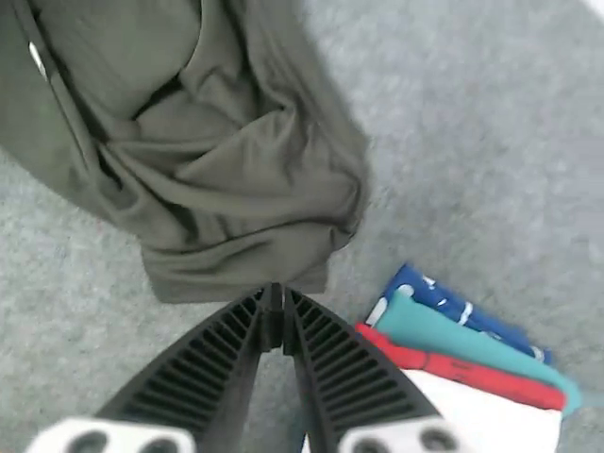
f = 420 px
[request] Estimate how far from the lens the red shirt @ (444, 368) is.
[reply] 28.9 centimeters
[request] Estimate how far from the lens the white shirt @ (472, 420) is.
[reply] 28.7 centimeters
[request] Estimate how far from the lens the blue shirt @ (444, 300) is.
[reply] 31.7 centimeters
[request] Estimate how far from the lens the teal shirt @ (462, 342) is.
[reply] 30.6 centimeters
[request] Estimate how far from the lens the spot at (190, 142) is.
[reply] 28.4 centimeters
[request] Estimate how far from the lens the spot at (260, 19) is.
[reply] 29.2 centimeters
